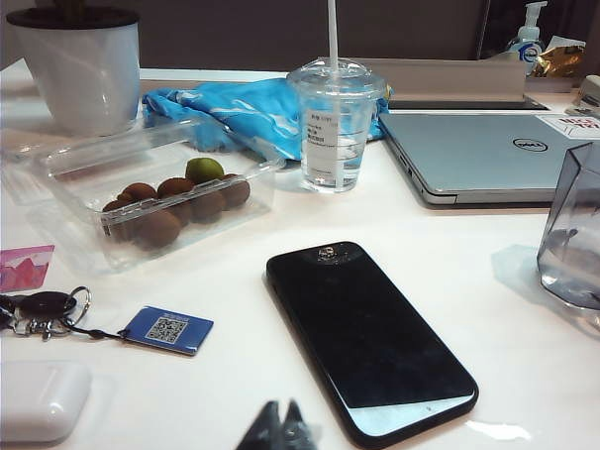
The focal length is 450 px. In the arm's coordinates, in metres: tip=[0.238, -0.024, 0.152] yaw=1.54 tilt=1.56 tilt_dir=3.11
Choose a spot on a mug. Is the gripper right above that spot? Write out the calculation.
Mug: at (589, 233)
Going straight down, the gripper lands: below the image
Offset right in the image ≈ 0.186 m
Offset up in the image ≈ 0.203 m
Image right, in the arm's axes = (cos(yaw), sin(yaw)) = (cos(1.54), sin(1.54)) = (0.031, 1.000)
Image up, in the arm's axes = (-sin(yaw), cos(yaw)) = (-1.000, 0.031)
Move = offset right × image right + offset up × image up = 0.186 × (0.031, 1.000) + 0.203 × (-1.000, 0.031) = (-0.197, 0.192) m
Goal = tip + move = (0.238, -0.024) + (-0.197, 0.192) = (0.041, 0.168) m
Length of the move = √((-0.197)² + 0.192²) = 0.275 m
Lined up (within 0.02 m)? 0.275 ≥ 0.02, so no
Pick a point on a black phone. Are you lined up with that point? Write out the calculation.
Black phone: at (371, 342)
Going straight down, the gripper lands: below the image
Offset right in the image ≈ 0.040 m
Offset up in the image ≈ 0.148 m
Image right, in the arm's axes = (cos(yaw), sin(yaw)) = (cos(1.54), sin(1.54)) = (0.031, 1.000)
Image up, in the arm's axes = (-sin(yaw), cos(yaw)) = (-1.000, 0.031)
Move = offset right × image right + offset up × image up = 0.040 × (0.031, 1.000) + 0.148 × (-1.000, 0.031) = (-0.147, 0.045) m
Goal = tip + move = (0.238, -0.024) + (-0.147, 0.045) = (0.091, 0.021) m
Length of the move = √((-0.147)² + 0.045²) = 0.154 m
Lined up (within 0.02 m)? 0.154 ≥ 0.02, so no
